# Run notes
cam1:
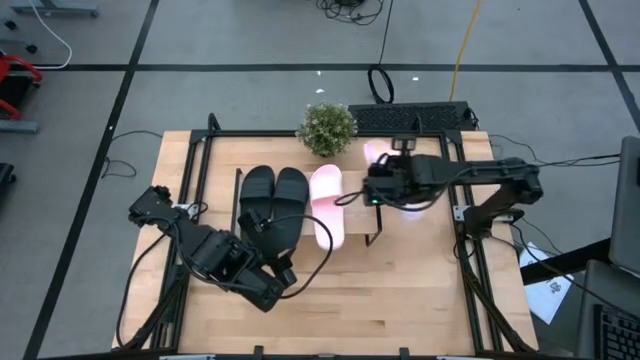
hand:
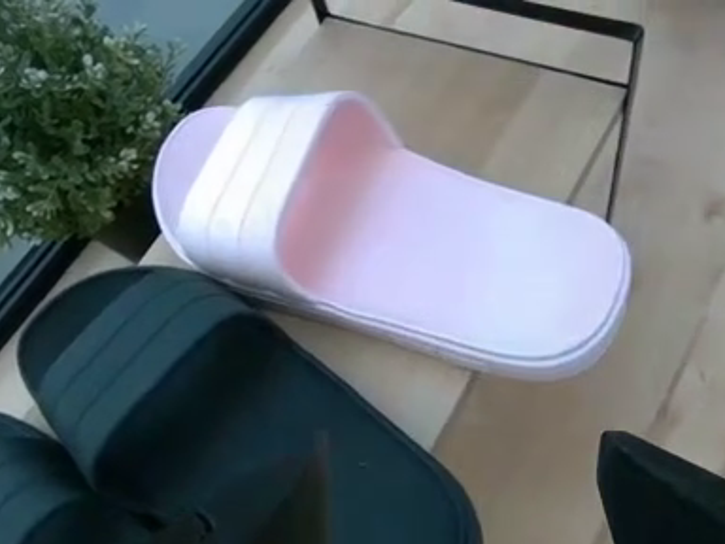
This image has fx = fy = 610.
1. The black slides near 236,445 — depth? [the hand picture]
8.2 inches.
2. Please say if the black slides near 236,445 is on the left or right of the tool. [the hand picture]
Left.
